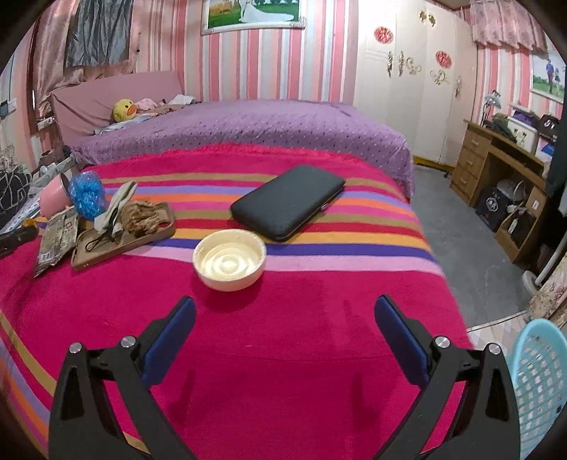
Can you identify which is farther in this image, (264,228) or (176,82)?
(176,82)

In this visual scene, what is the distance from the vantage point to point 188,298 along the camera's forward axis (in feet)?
0.325

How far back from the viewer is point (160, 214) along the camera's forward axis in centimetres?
24.8

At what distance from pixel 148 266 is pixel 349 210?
234 mm

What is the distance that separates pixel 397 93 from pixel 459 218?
140.9 centimetres

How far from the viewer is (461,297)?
71.9cm

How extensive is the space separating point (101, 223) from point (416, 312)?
0.343m

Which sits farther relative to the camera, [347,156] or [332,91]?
[332,91]

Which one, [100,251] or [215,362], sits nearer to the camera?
[215,362]

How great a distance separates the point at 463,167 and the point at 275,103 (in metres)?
1.861

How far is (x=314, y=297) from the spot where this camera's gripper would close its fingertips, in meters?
0.044

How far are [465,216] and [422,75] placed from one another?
1.546 metres

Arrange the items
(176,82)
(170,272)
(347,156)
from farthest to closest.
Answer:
(176,82), (347,156), (170,272)

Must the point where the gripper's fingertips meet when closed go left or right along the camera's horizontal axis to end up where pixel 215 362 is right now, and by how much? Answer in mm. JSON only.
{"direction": "left", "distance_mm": 46}

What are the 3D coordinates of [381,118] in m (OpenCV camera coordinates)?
(1.012, -1.190, 1.889)

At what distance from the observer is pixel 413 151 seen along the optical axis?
6.711 feet

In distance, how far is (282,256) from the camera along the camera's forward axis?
0.652 ft

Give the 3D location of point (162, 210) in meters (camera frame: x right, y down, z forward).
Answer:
(-0.161, -0.030, 0.256)

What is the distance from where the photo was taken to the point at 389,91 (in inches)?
66.75

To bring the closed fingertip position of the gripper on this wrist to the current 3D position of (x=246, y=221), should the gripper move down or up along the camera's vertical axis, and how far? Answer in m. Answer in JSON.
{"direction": "up", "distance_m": 0.048}

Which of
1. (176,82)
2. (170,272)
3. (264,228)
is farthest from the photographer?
(176,82)

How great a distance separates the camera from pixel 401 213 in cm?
26.5

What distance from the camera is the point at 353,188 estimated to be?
299mm

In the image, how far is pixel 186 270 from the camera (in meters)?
0.182

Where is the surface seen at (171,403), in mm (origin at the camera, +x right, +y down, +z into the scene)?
(-70, 106, 90)

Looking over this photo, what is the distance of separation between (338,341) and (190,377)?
10.3 cm

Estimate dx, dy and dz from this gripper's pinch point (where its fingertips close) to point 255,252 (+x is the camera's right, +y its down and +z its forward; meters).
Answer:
(-0.025, -0.019, 0.053)
